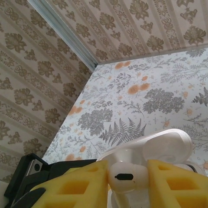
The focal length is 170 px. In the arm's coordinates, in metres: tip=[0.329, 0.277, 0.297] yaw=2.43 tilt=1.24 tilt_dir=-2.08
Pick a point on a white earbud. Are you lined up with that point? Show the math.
White earbud: at (125, 176)
Going straight down, the gripper lands at: (128, 168)
Offset right in the image ≈ 0.003 m
Offset up in the image ≈ -0.008 m
Image right, in the arm's axes = (cos(yaw), sin(yaw)) = (cos(2.43), sin(2.43)) = (-0.757, 0.653)
Image up, in the arm's axes = (-sin(yaw), cos(yaw)) = (-0.653, -0.757)
Move = offset right × image right + offset up × image up = 0.003 × (-0.757, 0.653) + (-0.008) × (-0.653, -0.757) = (0.003, 0.008) m
Target = tip + move = (0.329, 0.277) + (0.003, 0.008) = (0.332, 0.285) m
Distance to move = √(0.003² + 0.008²) = 0.009 m
Lined up (within 0.02 m)? 0.009 < 0.02, so yes
